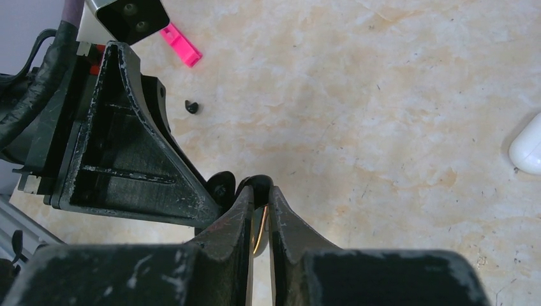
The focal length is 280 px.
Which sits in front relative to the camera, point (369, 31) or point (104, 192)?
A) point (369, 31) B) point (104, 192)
B
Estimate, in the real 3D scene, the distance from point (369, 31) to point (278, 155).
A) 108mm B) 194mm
B
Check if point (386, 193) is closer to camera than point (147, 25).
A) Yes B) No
B
